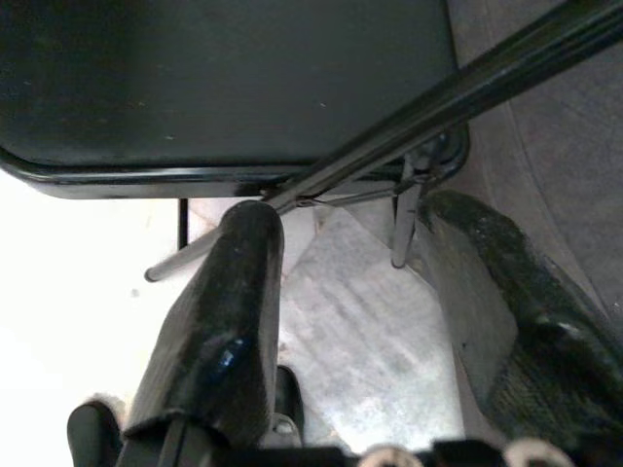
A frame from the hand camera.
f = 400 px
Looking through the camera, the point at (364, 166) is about two hundred thirty-three millimetres away.
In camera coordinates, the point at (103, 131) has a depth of three hundred four millimetres.
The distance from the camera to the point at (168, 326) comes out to sixty-three millimetres.
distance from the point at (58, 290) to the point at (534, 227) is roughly seven hundred six millimetres
